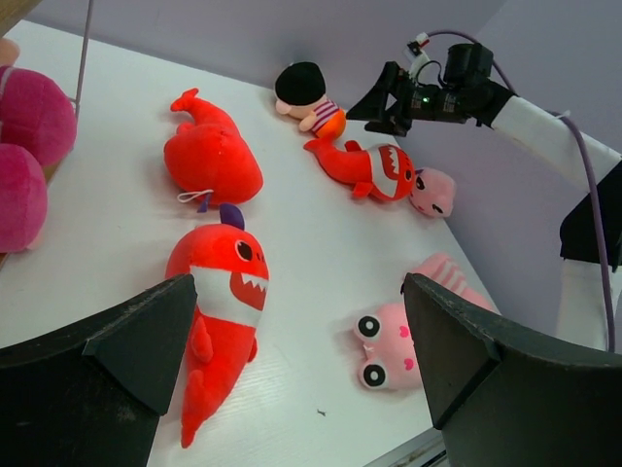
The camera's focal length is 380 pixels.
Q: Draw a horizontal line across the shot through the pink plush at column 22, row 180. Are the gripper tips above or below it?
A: below
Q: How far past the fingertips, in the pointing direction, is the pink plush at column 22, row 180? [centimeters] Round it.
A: 16 cm
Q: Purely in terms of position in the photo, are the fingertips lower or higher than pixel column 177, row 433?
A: higher
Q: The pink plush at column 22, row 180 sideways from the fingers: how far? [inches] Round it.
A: 9 in left
